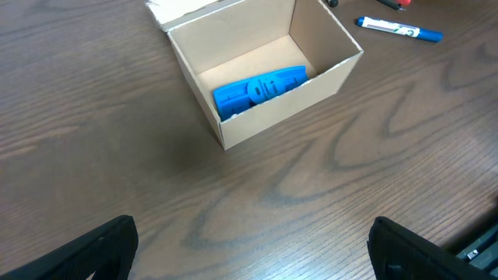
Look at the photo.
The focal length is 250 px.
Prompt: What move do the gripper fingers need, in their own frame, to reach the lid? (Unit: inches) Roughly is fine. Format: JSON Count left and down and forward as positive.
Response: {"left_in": 5, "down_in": -3, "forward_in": 15}

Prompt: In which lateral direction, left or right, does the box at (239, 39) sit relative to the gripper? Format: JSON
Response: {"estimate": "left"}

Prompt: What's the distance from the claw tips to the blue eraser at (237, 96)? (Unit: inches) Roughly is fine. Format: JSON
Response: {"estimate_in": 11}

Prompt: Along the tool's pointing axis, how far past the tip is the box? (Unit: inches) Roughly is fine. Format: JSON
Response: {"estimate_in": 13}

